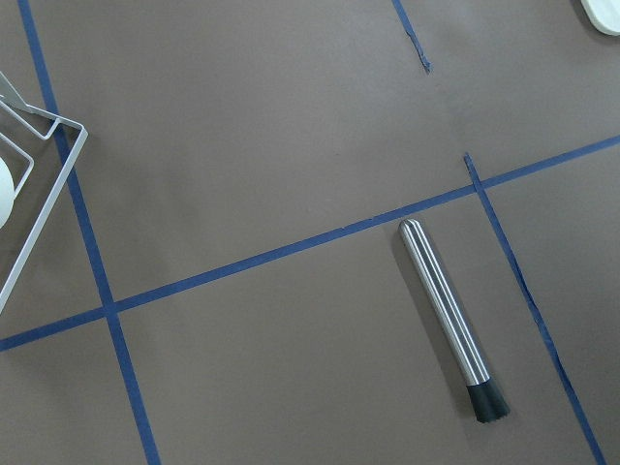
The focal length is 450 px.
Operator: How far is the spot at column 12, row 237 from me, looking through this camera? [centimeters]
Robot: about 40 cm
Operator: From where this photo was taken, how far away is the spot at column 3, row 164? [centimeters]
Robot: about 33 cm
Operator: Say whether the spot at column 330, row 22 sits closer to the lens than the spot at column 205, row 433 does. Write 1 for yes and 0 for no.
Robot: 0
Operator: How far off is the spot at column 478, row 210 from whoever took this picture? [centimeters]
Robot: about 50 cm
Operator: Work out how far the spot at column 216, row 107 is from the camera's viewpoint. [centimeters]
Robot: about 47 cm
